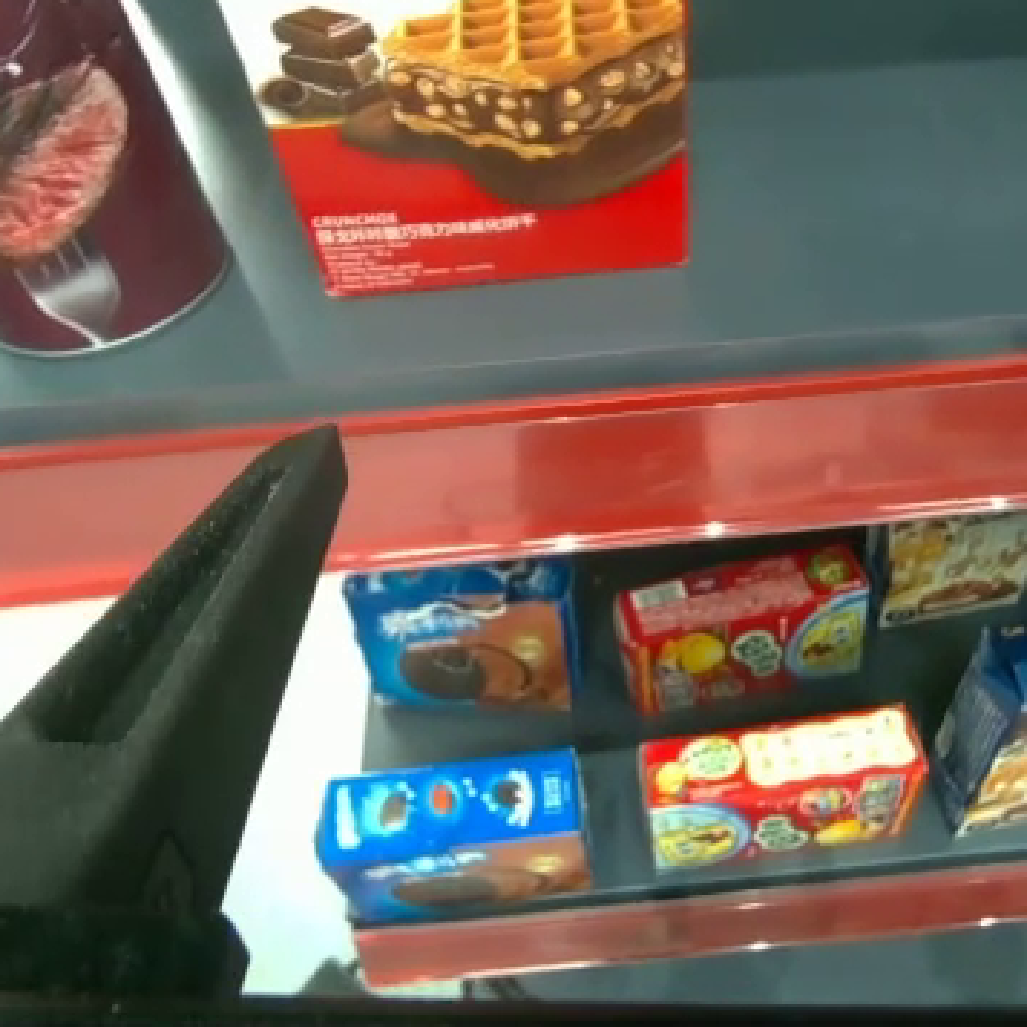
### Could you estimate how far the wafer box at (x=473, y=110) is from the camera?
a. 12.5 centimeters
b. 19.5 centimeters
b. 19.5 centimeters

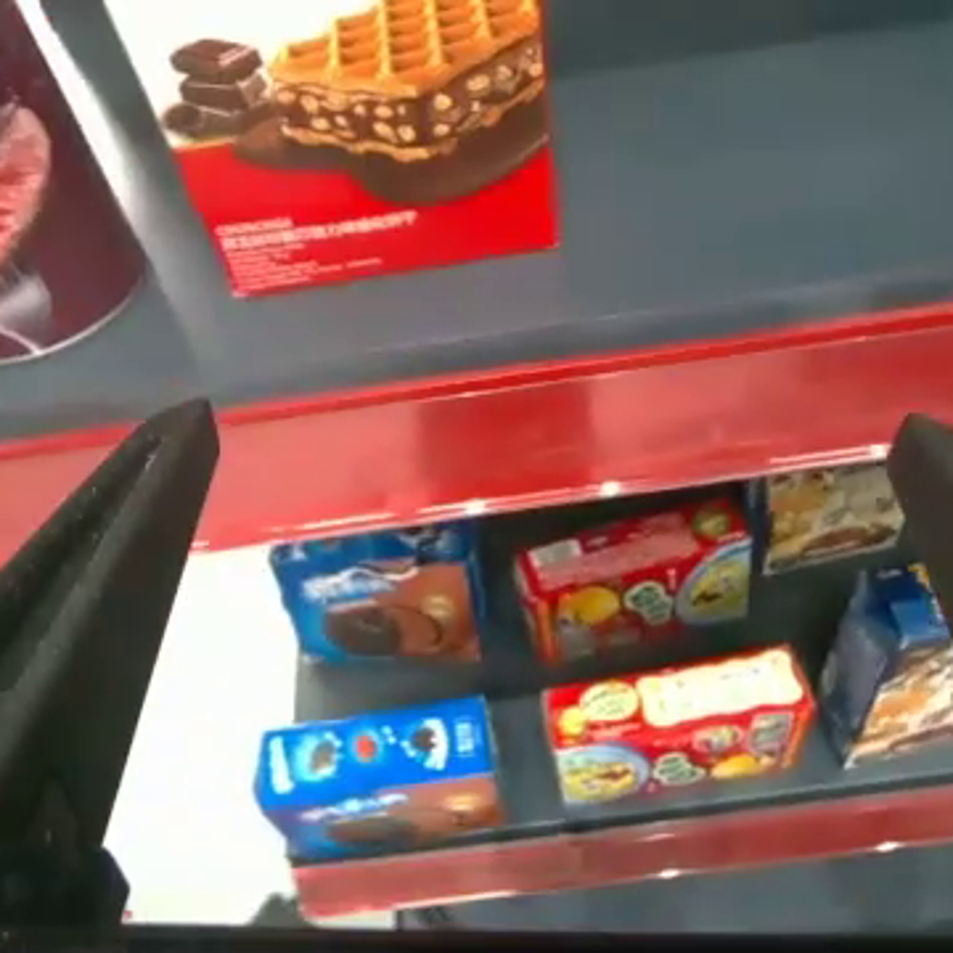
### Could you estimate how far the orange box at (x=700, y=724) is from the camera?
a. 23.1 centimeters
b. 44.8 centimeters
b. 44.8 centimeters

